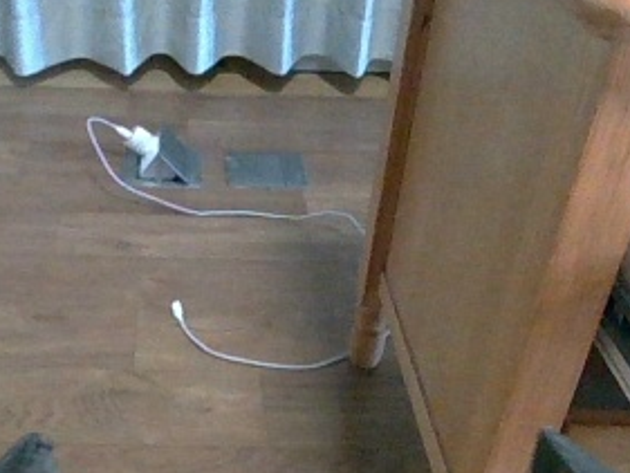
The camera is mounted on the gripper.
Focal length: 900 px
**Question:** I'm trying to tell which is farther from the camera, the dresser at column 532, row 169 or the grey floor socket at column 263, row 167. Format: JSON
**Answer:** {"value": "grey floor socket"}

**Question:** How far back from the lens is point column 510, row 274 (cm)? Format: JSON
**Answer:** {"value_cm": 52.2}

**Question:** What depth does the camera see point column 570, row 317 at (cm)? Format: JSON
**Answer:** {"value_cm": 48.8}

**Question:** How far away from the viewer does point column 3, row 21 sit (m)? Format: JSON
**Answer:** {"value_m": 1.608}

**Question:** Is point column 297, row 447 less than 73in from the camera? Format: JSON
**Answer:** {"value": true}

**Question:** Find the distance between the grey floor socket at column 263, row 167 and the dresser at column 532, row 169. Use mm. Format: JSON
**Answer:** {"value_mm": 977}

